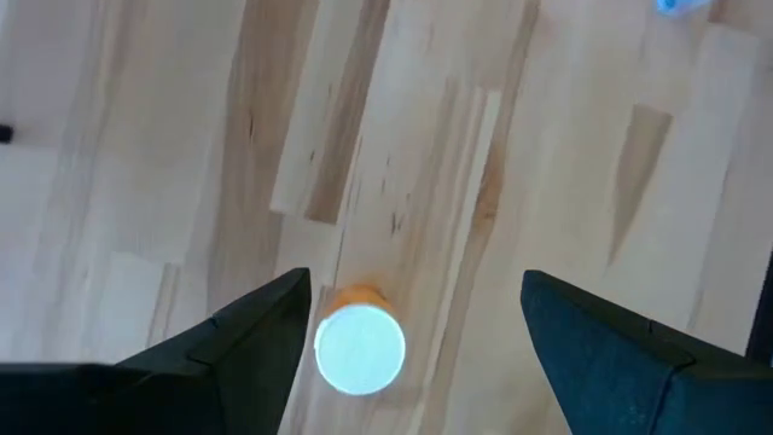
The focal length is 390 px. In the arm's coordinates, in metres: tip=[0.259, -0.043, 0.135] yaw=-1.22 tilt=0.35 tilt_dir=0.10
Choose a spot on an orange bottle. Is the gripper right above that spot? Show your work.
Orange bottle: pixel (360, 342)
Going straight down, the gripper lands at: (384, 246)
Error right in the image ≈ -0.017 m
Error up in the image ≈ -0.043 m
Image right, in the arm's axes = (cos(yaw), sin(yaw)) = (cos(-1.22), sin(-1.22)) = (0.344, -0.939)
Image up, in the arm's axes = (-sin(yaw), cos(yaw)) = (0.939, 0.344)
Move = error right · image right + error up · image up = -0.017 · (0.344, -0.939) + (-0.043) · (0.939, 0.344) = (-0.046, 0.001) m
Goal = tip + move = (0.259, -0.043) + (-0.046, 0.001) = (0.213, -0.042) m
Distance to move = √((-0.046)² + 0.001²) = 0.046 m
Lined up (within 0.02 m)? 0.046 ≥ 0.02, so no
